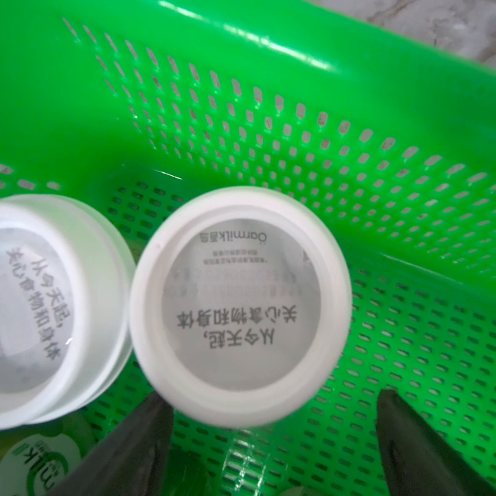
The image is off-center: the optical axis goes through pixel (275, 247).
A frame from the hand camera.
If the gripper had to move its fingertip point to the white lid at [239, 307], what x, y, z displacement in cm along the camera axes (x right, y down, z forward) would that be?
Answer:
(-1.2, -3.2, -0.4)
